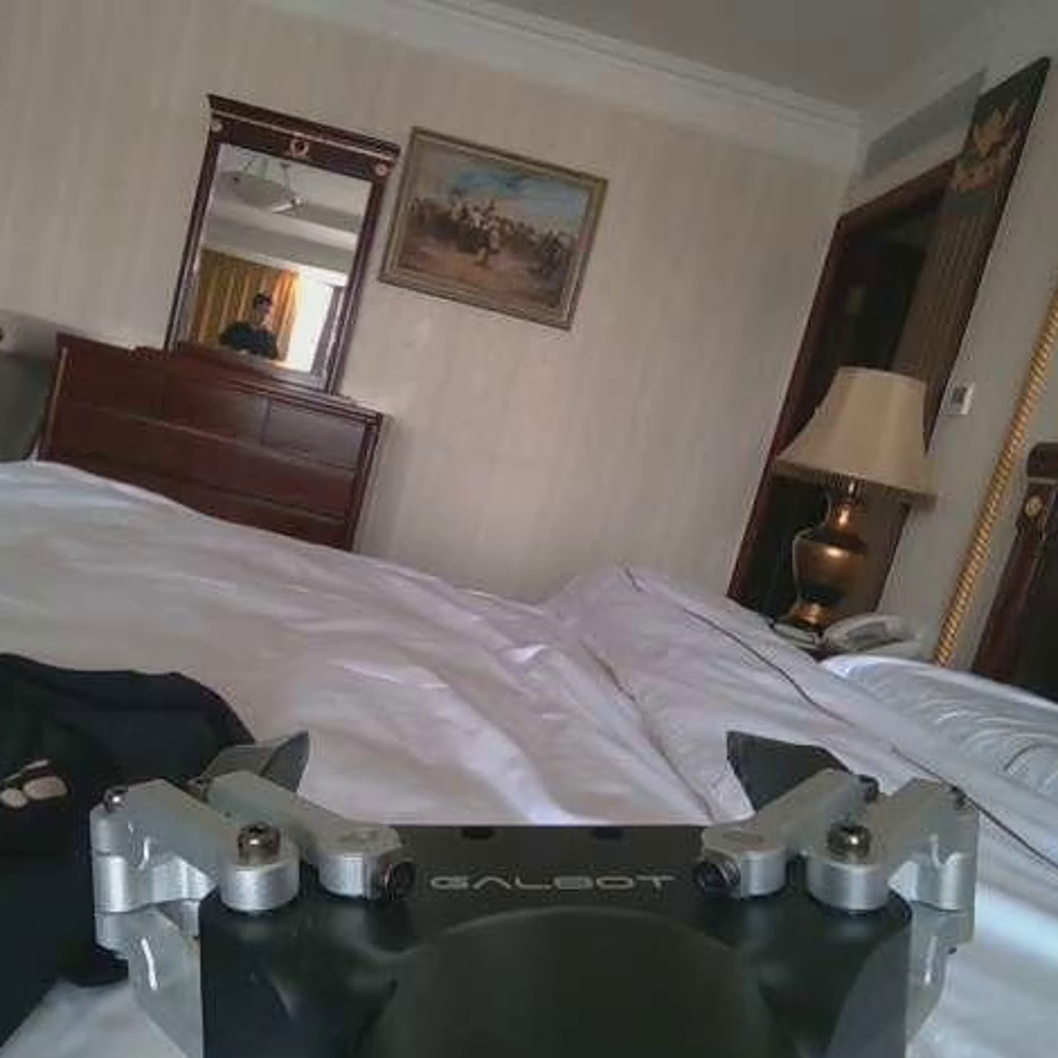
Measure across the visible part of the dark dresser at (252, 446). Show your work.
Actual size ~ 113.2 cm
Edge pixels: (53, 396), (368, 475)
Size in the image = sqrt((368 - 53)**2 + (475 - 396)**2) = 325 px
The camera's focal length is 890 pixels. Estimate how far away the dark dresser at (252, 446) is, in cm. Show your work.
Depth = focal length * actual size / size in the image = 890 * 113.2 / 325 = 310.0 cm
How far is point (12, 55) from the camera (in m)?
3.362
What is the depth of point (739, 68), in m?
3.403
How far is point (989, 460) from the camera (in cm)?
220.8
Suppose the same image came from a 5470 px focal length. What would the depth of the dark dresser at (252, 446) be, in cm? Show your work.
Depth = focal length * actual size / size in the image = 5470 * 113.2 / 325 = 1905.2 cm
